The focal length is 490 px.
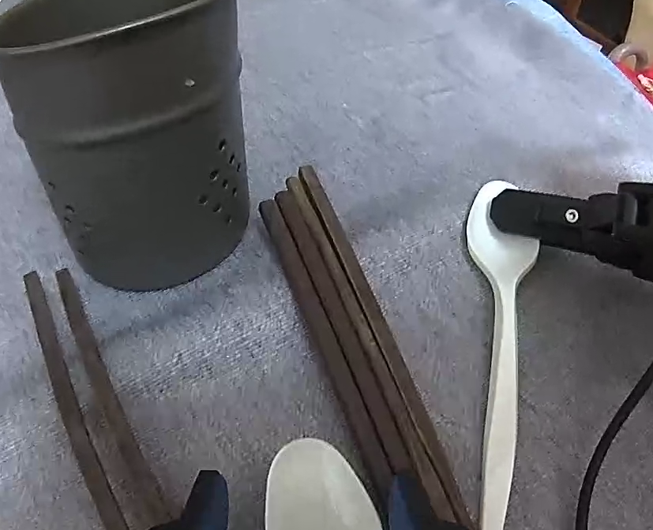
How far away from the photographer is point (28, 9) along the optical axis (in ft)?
0.416

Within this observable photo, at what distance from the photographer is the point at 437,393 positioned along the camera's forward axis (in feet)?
0.498

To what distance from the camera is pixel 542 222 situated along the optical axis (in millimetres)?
180

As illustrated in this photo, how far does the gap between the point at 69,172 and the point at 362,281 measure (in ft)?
0.343

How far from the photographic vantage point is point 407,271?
18.5 centimetres

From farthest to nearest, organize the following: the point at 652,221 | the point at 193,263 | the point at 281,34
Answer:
the point at 281,34 → the point at 193,263 → the point at 652,221

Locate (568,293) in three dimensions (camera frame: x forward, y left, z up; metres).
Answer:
(0.189, -0.103, -0.008)

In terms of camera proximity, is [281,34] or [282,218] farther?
[281,34]

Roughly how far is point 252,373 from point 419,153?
0.489 ft

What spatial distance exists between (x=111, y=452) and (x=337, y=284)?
9.3 centimetres

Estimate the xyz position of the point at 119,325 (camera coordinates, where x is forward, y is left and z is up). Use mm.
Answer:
(160, 73, -19)

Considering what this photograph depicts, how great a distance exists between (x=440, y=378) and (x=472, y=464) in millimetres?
31

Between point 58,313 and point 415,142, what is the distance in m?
0.190

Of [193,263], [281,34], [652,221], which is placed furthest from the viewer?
[281,34]

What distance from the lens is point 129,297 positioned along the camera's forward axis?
17.1cm

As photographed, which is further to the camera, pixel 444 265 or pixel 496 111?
pixel 496 111

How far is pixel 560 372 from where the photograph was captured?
0.163 m

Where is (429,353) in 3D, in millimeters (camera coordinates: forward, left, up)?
(161, -35, -29)

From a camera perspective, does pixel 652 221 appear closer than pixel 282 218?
Yes

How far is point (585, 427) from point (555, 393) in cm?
1.7

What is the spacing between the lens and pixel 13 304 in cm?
16.1

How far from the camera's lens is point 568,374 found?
0.163 m

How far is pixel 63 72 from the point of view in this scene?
106 mm
